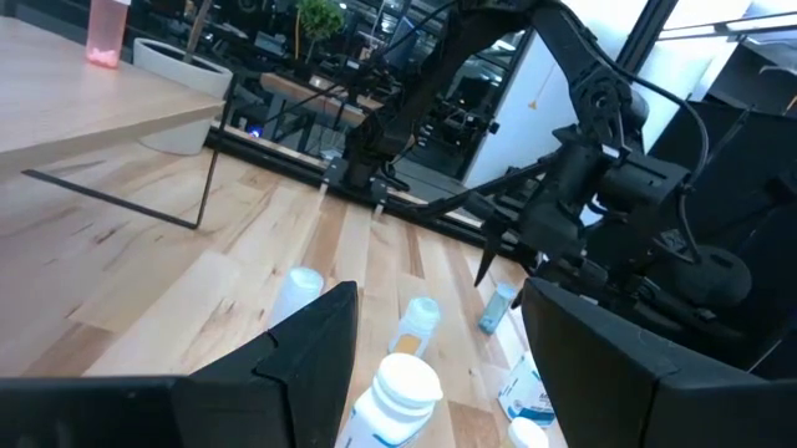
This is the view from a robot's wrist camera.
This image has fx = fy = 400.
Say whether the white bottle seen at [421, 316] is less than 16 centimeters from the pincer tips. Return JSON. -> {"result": false}
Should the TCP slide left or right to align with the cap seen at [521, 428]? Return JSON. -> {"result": "right"}
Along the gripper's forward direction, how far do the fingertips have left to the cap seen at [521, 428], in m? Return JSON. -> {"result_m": 0.111}
